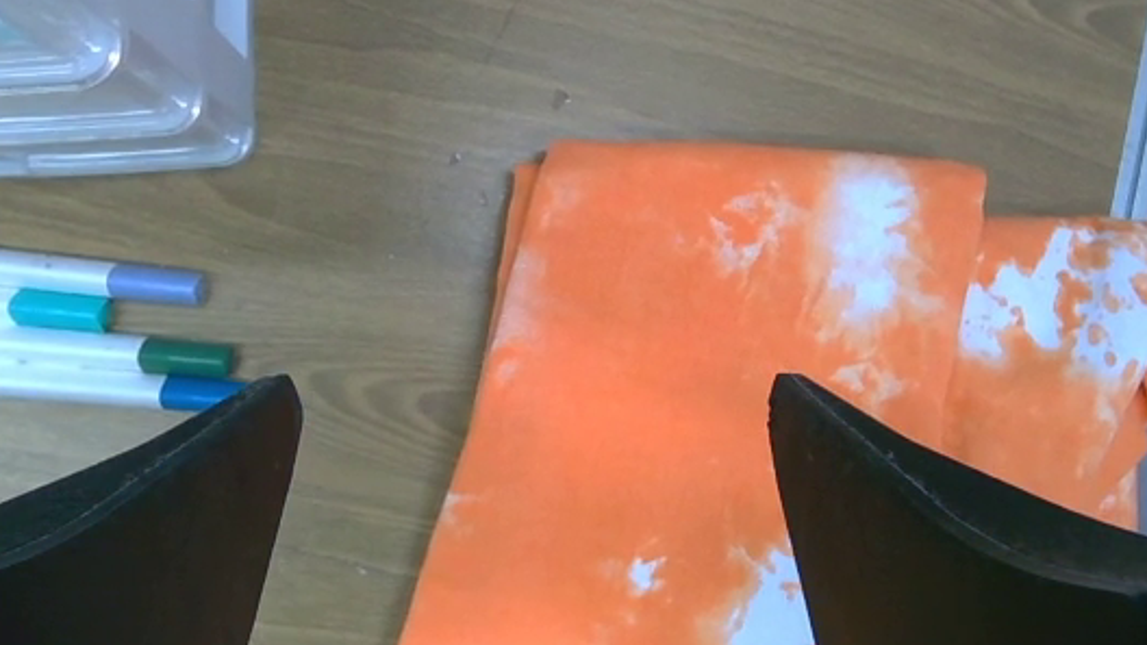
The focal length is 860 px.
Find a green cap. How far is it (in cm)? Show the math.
Location: (159, 355)
Endpoints: (140, 354), (233, 364)
Size in pixels = √((233 − 140)² + (364 − 354)²) = 94 px
True size ≈ 3.2 cm
Depth = focal length × true size / size in pixels = 860 × 3.2 / 94 = 29.3 cm
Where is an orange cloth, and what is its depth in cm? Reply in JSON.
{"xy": [609, 641], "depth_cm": 31.4}
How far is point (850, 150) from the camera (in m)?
0.350
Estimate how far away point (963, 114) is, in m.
0.358
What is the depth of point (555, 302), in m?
0.297
